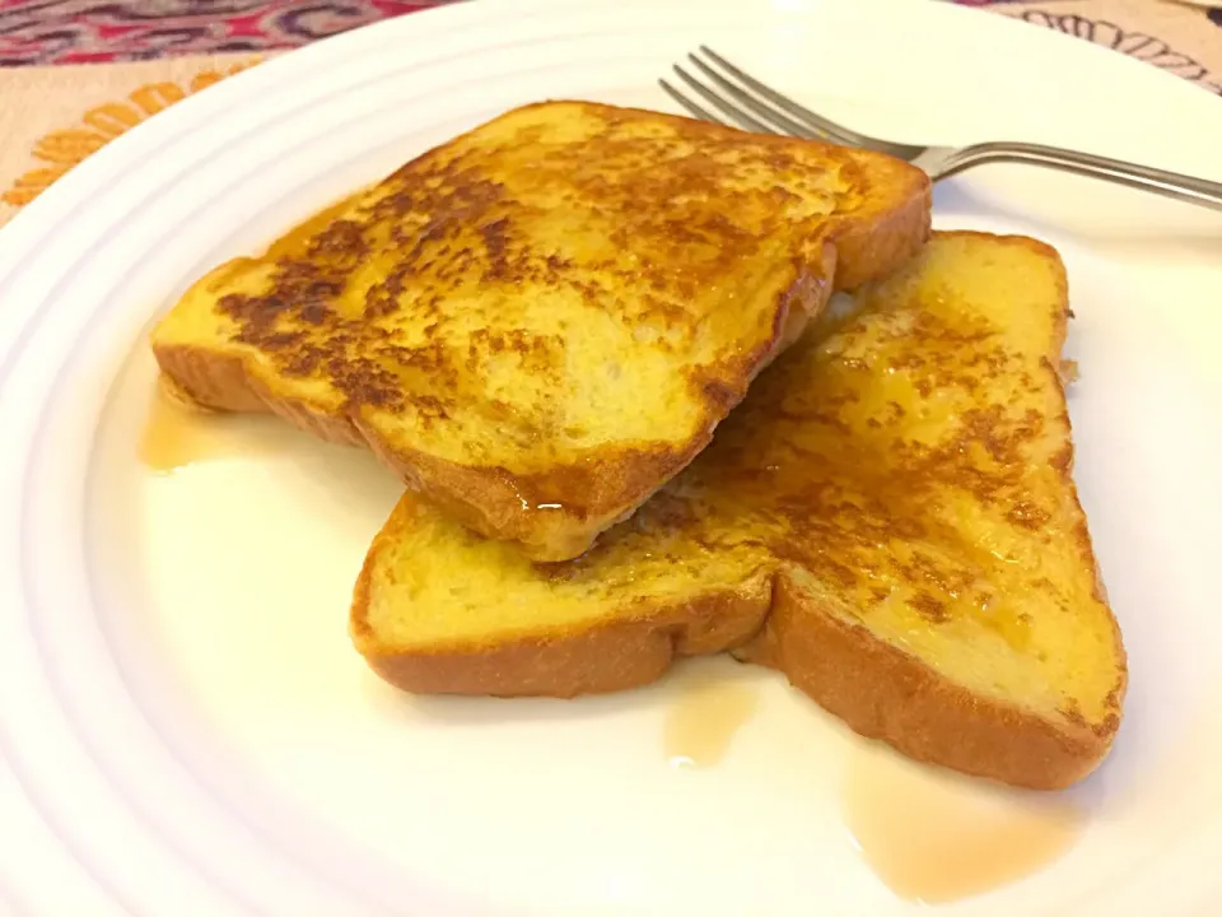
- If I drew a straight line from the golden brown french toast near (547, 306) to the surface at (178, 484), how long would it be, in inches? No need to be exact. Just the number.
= 3
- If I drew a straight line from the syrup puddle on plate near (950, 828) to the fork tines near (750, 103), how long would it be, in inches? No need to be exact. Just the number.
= 7
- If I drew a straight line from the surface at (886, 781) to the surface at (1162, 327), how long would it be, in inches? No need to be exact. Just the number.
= 4
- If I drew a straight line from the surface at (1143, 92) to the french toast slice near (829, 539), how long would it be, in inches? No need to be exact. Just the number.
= 5
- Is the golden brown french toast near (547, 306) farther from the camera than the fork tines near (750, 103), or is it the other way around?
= fork tines
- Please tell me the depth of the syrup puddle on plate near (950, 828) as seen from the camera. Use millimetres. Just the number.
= 213
